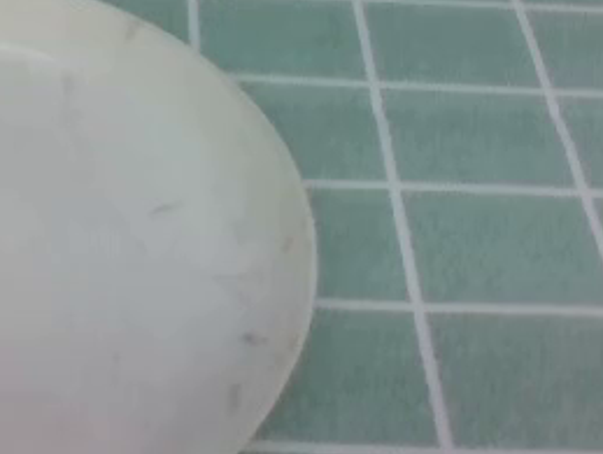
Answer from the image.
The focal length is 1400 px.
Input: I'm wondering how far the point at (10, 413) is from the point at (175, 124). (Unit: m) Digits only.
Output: 0.092
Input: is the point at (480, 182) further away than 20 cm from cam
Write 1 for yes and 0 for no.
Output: 1
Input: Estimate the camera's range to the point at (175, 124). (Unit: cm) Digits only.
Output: 34.9
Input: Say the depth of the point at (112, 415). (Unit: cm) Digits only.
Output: 29.3
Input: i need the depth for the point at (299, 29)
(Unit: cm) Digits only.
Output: 39.3
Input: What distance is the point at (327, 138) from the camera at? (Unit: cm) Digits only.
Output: 36.3
